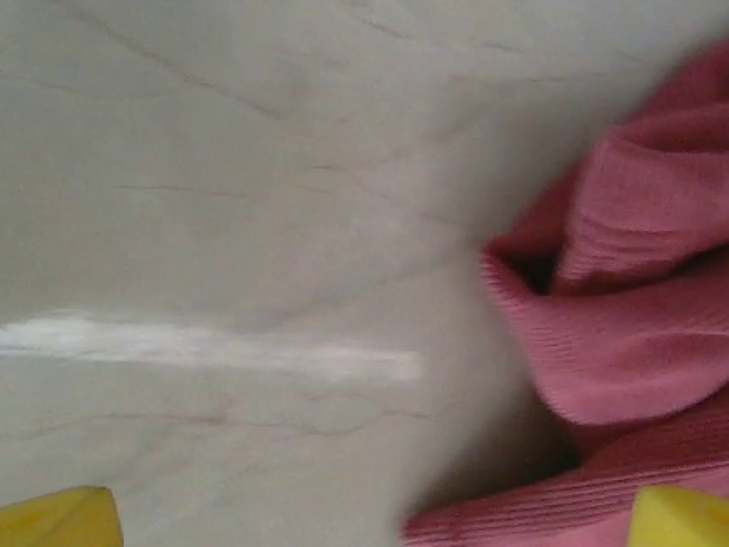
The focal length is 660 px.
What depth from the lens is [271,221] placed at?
0.13 metres

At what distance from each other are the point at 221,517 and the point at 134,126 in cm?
9.3

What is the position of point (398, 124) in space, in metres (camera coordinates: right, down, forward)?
(0.007, -0.030, 0.132)

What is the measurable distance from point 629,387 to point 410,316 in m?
0.05

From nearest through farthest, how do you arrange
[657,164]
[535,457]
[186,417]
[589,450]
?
1. [657,164]
2. [186,417]
3. [589,450]
4. [535,457]

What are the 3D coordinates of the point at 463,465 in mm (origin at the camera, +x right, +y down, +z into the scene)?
(27, 52, 177)

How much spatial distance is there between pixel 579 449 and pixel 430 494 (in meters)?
0.04

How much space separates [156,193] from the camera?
0.12 meters

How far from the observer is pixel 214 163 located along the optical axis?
0.12 metres

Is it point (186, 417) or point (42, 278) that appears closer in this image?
point (42, 278)

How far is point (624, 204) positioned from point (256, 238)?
0.227ft

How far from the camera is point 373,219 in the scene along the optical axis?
0.14 m

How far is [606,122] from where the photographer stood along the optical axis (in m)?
0.15

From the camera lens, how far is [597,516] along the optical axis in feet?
0.50

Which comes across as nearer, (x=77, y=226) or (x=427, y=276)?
(x=77, y=226)

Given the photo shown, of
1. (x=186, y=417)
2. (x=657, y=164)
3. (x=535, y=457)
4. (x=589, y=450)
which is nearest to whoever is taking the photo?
(x=657, y=164)

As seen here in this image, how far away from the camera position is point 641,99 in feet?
0.49

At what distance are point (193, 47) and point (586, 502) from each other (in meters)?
0.13

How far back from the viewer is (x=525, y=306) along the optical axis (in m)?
0.13

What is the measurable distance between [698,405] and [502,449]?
0.171ft

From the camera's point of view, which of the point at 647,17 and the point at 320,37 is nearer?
the point at 320,37

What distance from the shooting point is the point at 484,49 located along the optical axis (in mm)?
132

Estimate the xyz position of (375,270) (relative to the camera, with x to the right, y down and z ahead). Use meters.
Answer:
(0.002, -0.001, 0.143)
